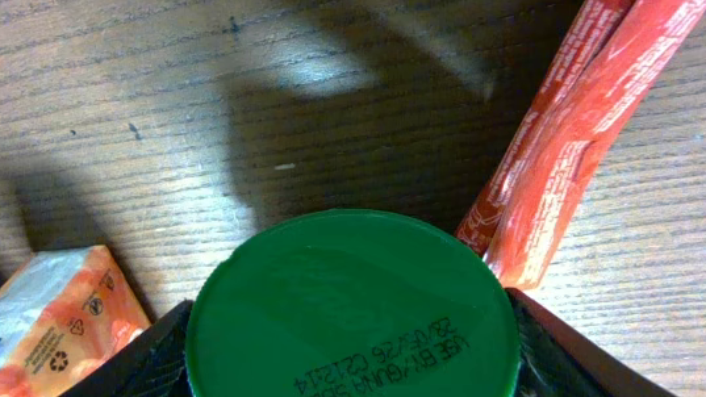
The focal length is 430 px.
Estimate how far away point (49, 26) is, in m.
0.094
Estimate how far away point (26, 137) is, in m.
0.109
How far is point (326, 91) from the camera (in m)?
0.098
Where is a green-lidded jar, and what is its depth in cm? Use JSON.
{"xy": [353, 322], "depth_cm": 7.7}
